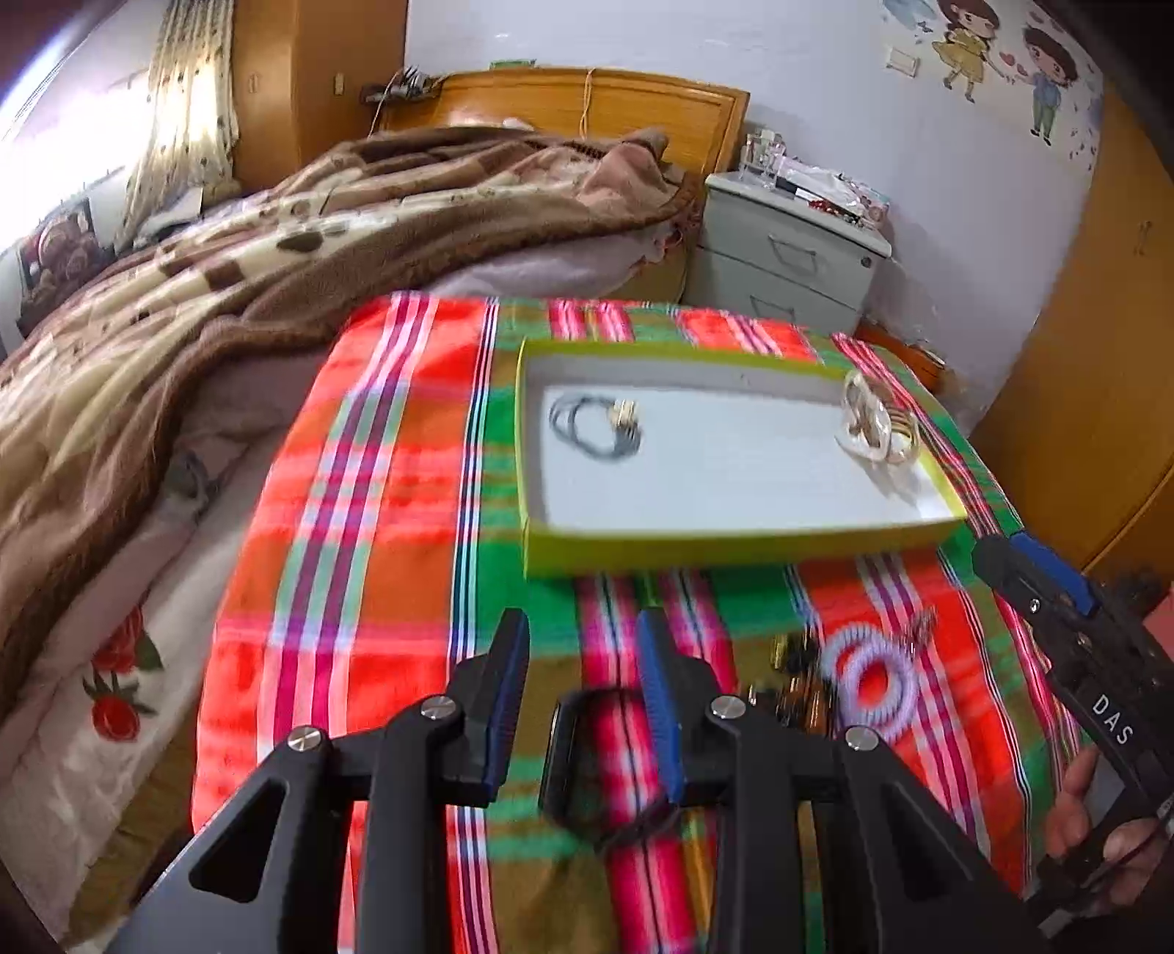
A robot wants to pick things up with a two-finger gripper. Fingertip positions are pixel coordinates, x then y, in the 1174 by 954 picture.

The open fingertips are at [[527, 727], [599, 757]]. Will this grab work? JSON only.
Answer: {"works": true}

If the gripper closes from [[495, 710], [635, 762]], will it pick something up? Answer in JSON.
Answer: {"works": true}

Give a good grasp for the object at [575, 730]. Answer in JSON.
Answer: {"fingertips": [[517, 725], [610, 760]]}

